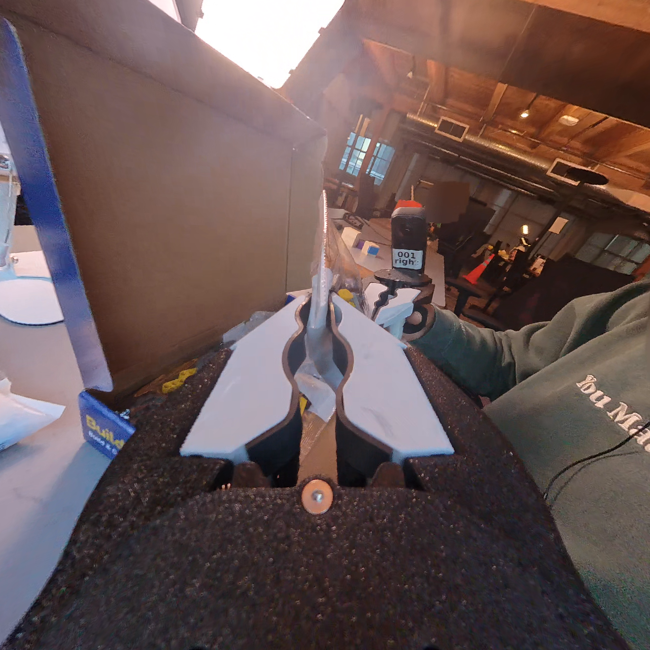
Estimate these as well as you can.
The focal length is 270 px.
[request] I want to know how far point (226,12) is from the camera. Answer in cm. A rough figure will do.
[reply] Around 52 centimetres.
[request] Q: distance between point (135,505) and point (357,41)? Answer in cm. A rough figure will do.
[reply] Around 79 centimetres.
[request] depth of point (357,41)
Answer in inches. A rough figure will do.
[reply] Around 22 inches.
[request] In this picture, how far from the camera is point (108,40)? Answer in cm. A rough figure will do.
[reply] Around 16 centimetres.
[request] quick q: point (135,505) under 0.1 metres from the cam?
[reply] Yes.
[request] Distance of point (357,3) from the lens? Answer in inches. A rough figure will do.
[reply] Around 131 inches.
